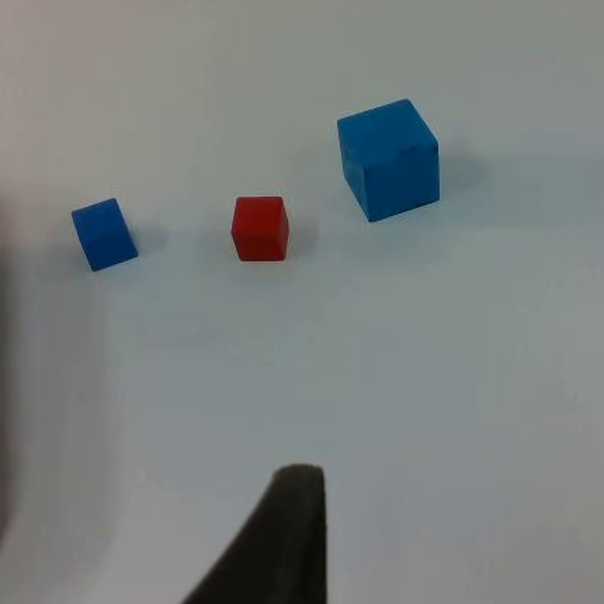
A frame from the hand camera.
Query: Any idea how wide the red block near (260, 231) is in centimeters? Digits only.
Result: 3.4
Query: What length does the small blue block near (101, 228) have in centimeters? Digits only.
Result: 3.9
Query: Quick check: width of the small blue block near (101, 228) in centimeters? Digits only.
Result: 2.7
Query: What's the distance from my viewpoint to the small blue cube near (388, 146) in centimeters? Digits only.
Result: 51.6
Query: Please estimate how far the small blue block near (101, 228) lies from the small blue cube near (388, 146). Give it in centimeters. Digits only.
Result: 18.1
